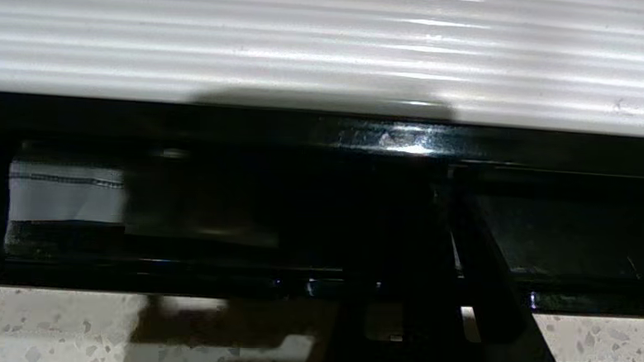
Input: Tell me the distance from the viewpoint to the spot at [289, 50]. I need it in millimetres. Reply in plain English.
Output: The distance between the lens and the spot at [289, 50] is 93 mm.
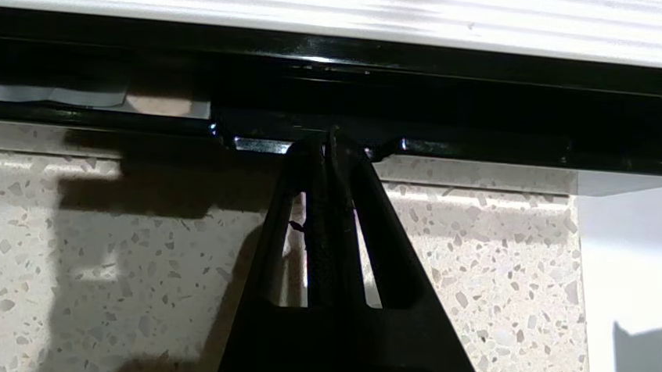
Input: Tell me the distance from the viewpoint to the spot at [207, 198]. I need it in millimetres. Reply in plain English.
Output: The distance between the lens and the spot at [207, 198] is 173 mm.
